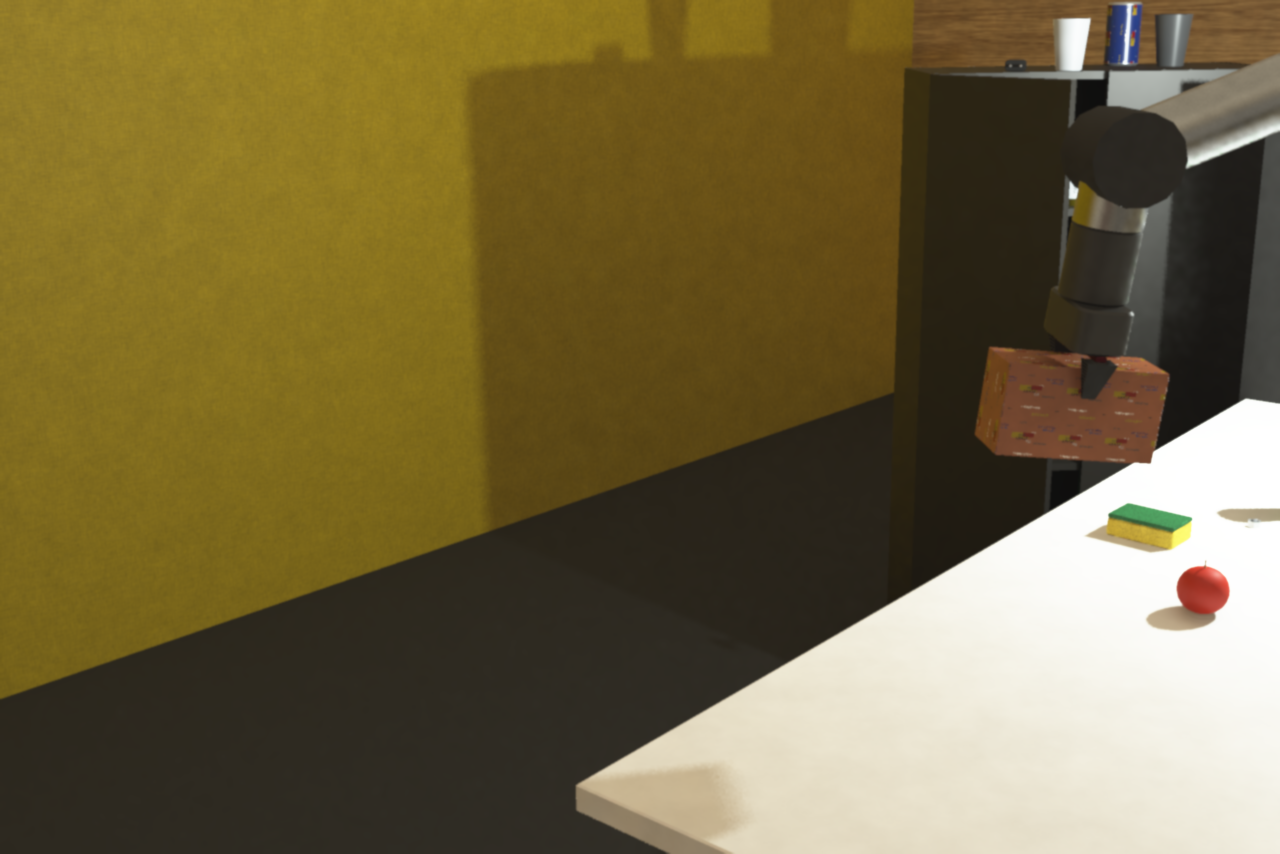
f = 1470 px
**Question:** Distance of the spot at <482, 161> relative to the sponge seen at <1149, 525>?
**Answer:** 2.40m

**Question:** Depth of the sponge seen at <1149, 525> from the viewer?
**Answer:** 1.96m

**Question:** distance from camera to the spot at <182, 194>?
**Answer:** 3.30m

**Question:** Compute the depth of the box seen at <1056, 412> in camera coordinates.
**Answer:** 1.53m

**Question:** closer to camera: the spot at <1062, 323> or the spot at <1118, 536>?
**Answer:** the spot at <1062, 323>

